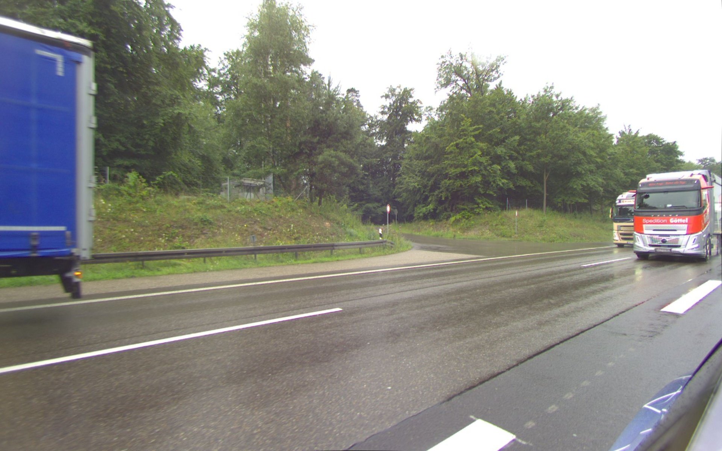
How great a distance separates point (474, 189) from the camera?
123 feet

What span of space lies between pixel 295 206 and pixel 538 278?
1280 cm

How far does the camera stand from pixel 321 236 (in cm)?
1894

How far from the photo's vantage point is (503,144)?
129 feet

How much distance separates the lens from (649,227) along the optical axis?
16.5m

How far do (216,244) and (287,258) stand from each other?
2903 mm

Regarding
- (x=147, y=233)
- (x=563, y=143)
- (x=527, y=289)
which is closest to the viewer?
(x=527, y=289)

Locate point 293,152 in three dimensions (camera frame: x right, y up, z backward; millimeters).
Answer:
(-3760, 3973, -22536)

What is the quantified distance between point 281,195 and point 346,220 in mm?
5673

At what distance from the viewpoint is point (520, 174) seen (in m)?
40.1

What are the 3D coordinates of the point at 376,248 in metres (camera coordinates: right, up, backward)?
(1.09, -1.41, -19.98)

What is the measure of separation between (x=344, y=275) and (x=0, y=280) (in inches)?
289

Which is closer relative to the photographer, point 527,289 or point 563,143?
point 527,289

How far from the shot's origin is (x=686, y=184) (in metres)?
15.7

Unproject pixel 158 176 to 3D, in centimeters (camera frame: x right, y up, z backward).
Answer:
(-1029, 222, -1945)

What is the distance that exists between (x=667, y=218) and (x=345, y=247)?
14.0m

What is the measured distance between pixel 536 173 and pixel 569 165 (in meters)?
6.41

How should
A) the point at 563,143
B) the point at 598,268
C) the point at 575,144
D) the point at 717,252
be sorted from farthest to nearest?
the point at 563,143
the point at 575,144
the point at 717,252
the point at 598,268

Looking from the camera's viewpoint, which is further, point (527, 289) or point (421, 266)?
point (421, 266)

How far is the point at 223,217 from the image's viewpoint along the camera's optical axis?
54.1 ft

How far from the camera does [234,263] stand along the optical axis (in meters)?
14.0

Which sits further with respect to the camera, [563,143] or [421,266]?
[563,143]

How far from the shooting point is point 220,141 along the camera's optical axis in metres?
21.7
